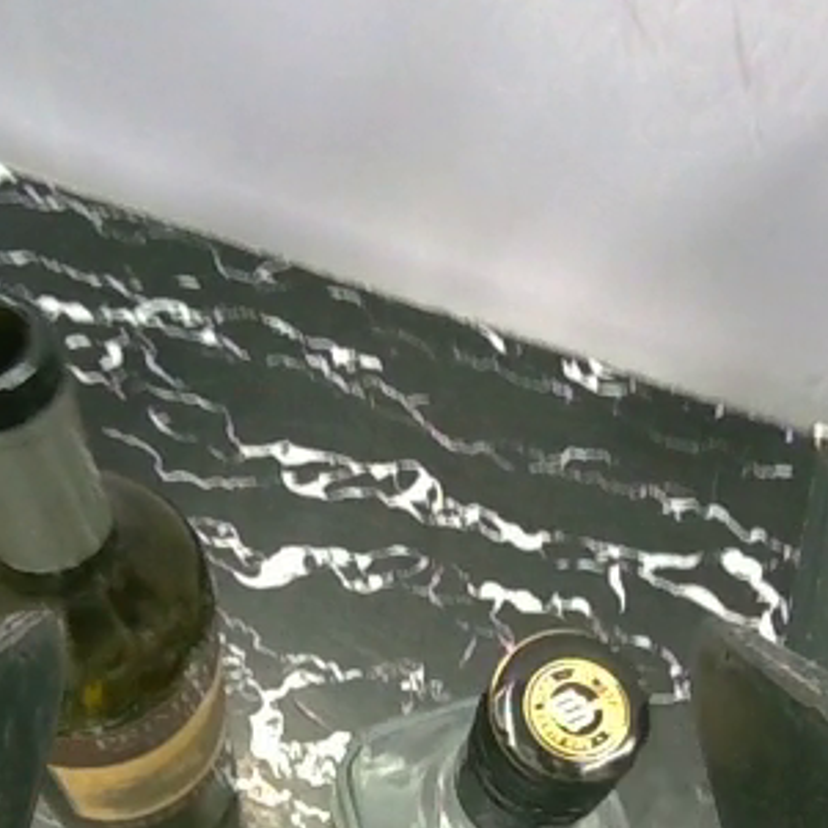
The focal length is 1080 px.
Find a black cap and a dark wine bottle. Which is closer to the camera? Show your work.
Black cap: pixel (559, 730), depth ≈ 18.4 cm
Dark wine bottle: pixel (70, 537), depth ≈ 24.4 cm
Comparison: 18.4 < 24.4
Closer: black cap
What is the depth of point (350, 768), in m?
0.269
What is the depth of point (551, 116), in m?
0.491
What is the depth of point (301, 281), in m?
0.594
